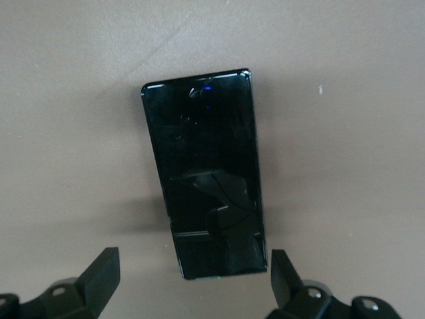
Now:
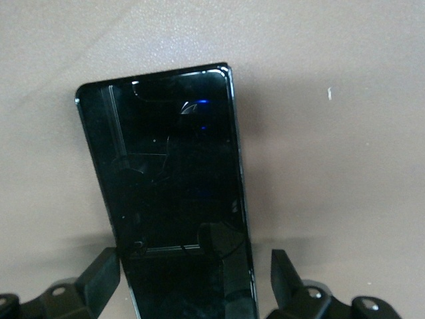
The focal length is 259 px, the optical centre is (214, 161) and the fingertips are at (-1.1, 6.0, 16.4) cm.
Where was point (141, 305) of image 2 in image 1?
[181, 254]
